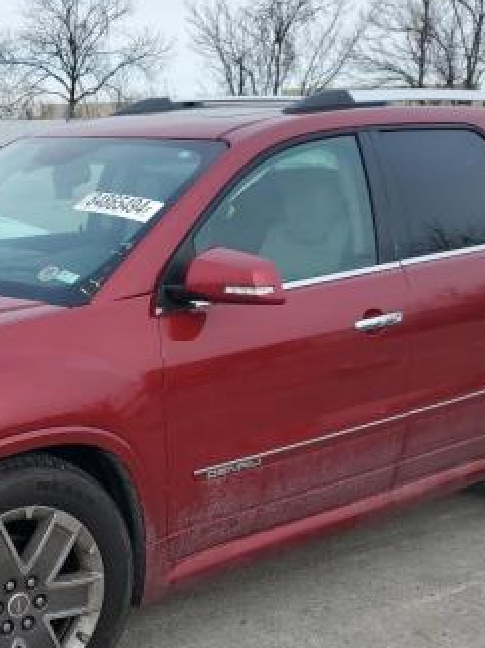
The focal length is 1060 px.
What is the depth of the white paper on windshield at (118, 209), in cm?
344.9
